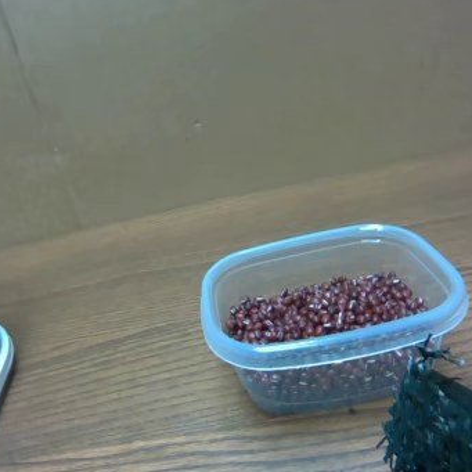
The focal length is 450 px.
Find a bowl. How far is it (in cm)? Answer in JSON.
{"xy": [341, 368], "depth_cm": 26.1}
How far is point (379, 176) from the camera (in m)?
0.579
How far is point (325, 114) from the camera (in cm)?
57.9
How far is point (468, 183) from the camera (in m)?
0.510
